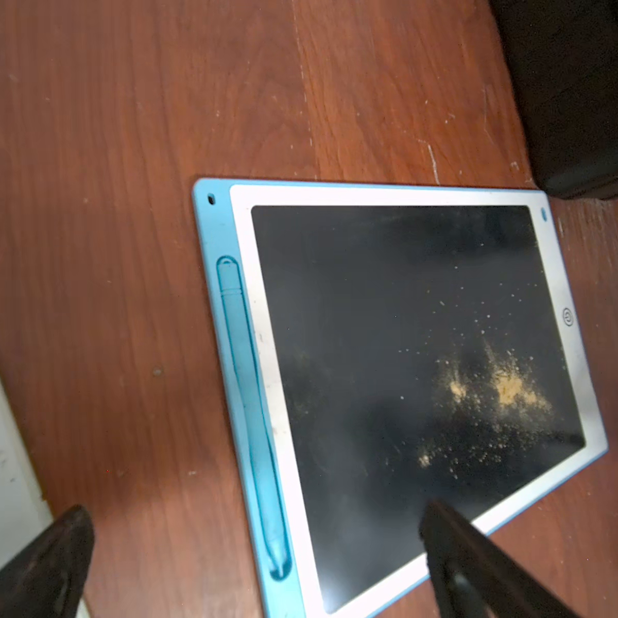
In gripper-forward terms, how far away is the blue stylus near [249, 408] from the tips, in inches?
2.0 inches.
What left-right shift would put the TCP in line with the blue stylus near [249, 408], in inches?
0.2 inches left.
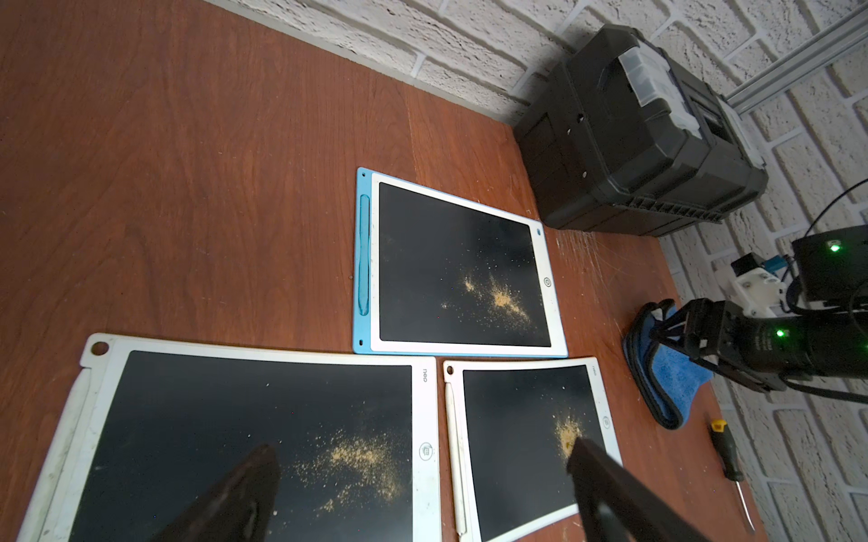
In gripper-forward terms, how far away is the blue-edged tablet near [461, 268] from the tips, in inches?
10.3 inches.
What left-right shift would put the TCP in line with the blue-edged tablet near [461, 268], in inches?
1.6 inches right.
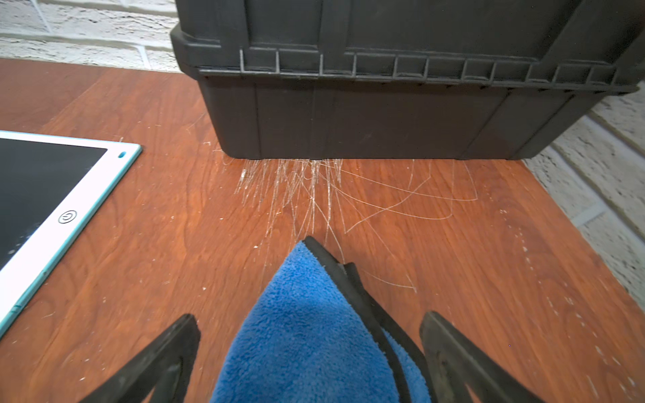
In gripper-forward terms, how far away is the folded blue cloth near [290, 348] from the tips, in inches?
0.7 inches.
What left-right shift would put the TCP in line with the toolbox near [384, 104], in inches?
2.4 inches right.
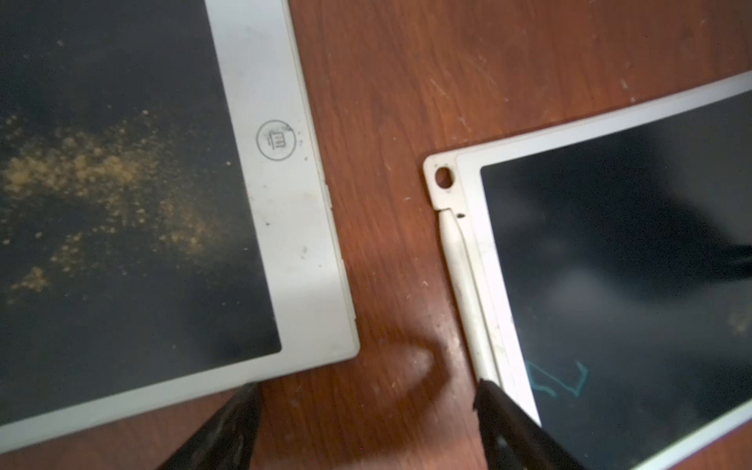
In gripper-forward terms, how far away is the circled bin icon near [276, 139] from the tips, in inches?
1.4 inches.
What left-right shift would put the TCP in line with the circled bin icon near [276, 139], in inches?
1.3 inches left.
